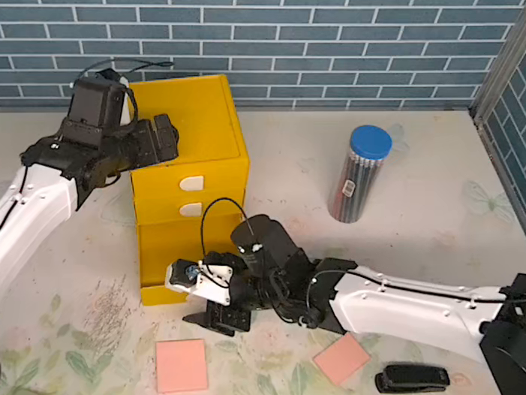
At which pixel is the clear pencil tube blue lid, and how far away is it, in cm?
(370, 144), 91.9 cm
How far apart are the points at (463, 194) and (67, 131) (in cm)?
82.5
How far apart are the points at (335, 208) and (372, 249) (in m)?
0.10
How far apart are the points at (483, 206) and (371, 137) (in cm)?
33.4
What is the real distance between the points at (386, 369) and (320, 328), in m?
0.27
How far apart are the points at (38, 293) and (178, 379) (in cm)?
29.1
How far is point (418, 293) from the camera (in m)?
0.56
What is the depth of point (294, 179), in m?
1.13
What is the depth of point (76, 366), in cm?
87.9
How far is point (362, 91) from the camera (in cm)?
124.2
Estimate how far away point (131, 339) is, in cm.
91.1
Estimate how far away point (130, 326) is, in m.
0.92
